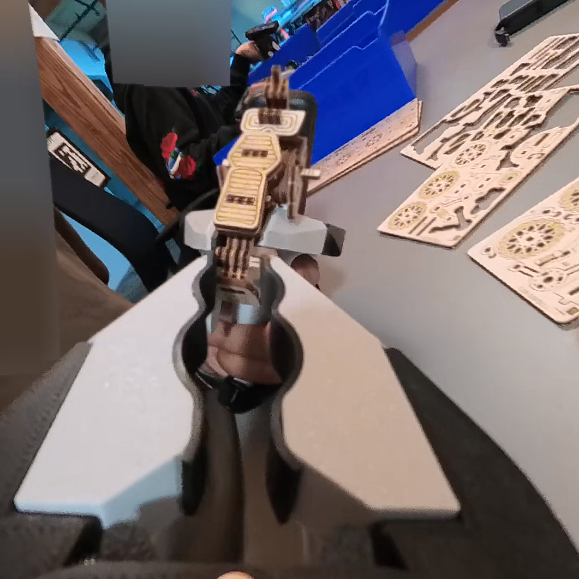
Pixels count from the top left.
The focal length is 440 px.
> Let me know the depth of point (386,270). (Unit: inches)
It's roughly 13.5 inches from the lens.
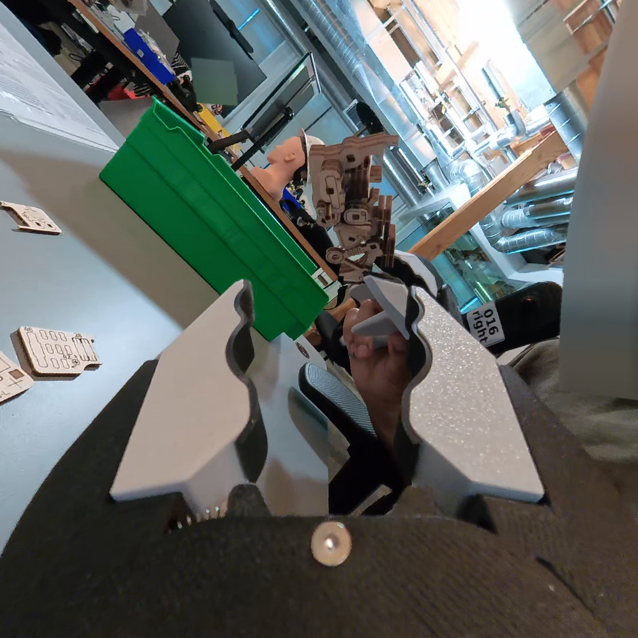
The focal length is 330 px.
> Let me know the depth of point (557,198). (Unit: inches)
It's roughly 102.6 inches from the lens.
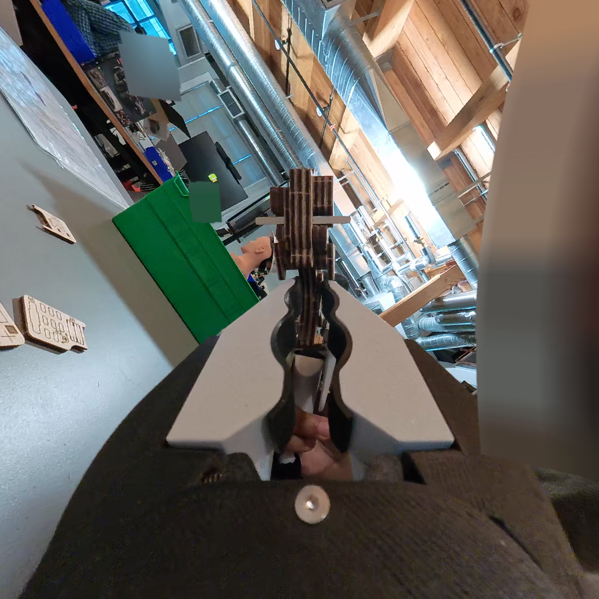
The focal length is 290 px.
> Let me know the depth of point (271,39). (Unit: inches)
It's roughly 185.3 inches from the lens.
